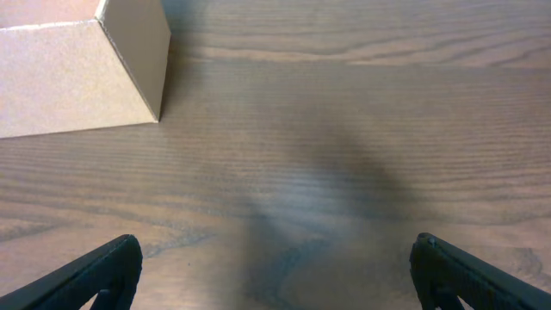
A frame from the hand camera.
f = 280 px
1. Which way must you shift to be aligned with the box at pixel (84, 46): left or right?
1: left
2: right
1
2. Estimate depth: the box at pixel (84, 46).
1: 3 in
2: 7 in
2
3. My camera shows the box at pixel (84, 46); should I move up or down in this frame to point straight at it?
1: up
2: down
1
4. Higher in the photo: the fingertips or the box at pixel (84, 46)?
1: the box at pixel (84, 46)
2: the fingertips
1
